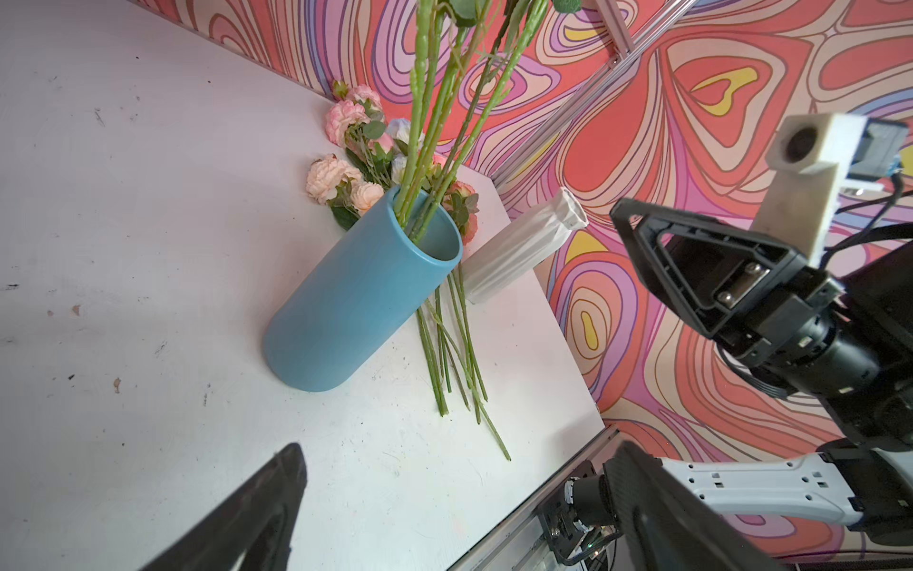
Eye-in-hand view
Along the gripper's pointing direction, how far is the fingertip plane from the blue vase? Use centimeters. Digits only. 14.1
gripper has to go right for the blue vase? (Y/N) N.
